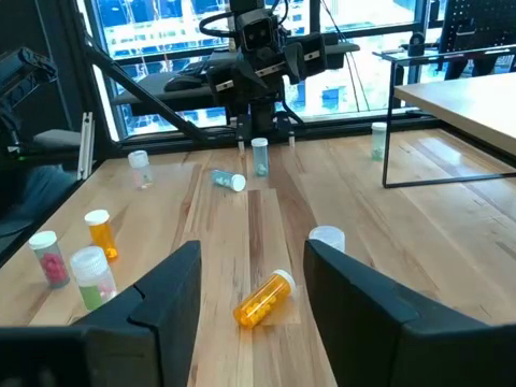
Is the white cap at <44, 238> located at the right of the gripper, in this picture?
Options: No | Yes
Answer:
No
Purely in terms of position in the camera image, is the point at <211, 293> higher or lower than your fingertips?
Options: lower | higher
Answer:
lower
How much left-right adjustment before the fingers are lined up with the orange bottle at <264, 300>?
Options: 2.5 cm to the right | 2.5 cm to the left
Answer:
2.5 cm to the right
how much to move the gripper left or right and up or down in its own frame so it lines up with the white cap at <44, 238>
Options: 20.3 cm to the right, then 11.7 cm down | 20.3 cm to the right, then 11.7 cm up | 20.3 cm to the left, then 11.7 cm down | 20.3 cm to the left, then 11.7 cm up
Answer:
20.3 cm to the left, then 11.7 cm down
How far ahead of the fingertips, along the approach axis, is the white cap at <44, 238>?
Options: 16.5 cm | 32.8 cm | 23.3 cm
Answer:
23.3 cm
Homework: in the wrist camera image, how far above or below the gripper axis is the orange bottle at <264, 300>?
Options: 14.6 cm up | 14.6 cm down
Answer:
14.6 cm down
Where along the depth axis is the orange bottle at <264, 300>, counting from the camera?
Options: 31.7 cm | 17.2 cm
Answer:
31.7 cm
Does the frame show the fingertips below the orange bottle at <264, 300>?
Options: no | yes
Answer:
no
